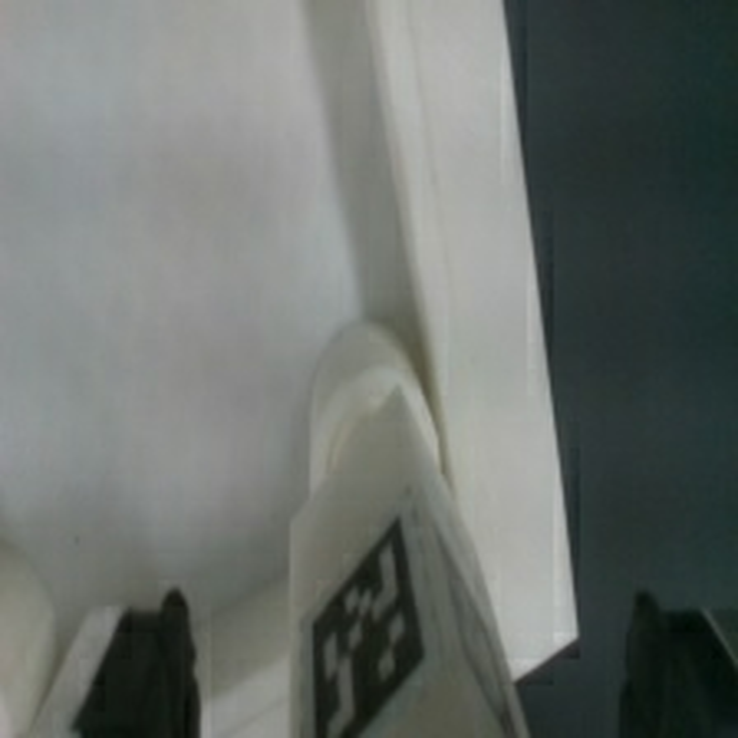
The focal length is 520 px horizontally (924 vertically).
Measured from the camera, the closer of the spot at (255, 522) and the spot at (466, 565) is the spot at (466, 565).
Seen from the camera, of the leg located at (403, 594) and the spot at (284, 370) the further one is the spot at (284, 370).
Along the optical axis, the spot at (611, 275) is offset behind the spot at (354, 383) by 3.3 centimeters.
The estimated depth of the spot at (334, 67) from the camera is 13.8 centimeters.
